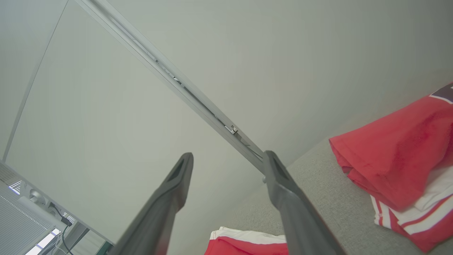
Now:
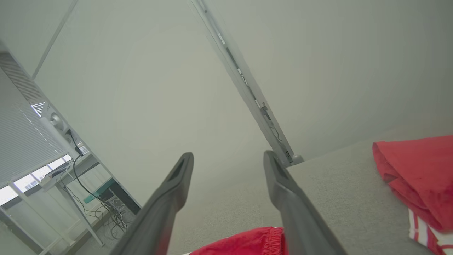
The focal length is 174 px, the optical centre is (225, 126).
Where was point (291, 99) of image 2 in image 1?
[256, 116]
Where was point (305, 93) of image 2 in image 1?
[266, 107]
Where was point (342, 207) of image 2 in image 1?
[317, 209]
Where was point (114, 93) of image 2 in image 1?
[88, 154]
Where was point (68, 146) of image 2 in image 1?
[53, 219]
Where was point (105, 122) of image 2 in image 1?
[86, 185]
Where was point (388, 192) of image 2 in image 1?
[351, 183]
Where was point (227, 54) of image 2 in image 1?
[187, 91]
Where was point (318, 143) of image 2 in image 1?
[293, 148]
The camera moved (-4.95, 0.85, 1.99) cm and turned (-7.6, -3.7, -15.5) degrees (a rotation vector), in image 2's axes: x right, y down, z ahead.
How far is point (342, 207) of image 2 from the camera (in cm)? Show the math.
Match in image 1: (317, 209)
Lens distortion: small
Without the rotation = (317, 209) rotated by (7.6, 3.7, 15.5) degrees = (303, 206)
Disparity in x = 303 - 342 = -39 px
Pixels from centre = 303 - 225 = 78 px
Depth = (focal length * move right - pixels from centre * move ahead) / disparity = (174 * (-4.95) - 78 * 1.99) / (-39) = (-861.3 - 155.22) / (-39) = -1016.52 / (-39) = 26.1 cm
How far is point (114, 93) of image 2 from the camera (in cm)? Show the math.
Match in image 1: (88, 154)
Lens distortion: small
Without the rotation = (88, 154) rotated by (7.6, 3.7, 15.5) degrees = (106, 96)
Disparity in x = 106 - 114 = -8 px, too small to triangulate
Depth ≈ 65.7 cm
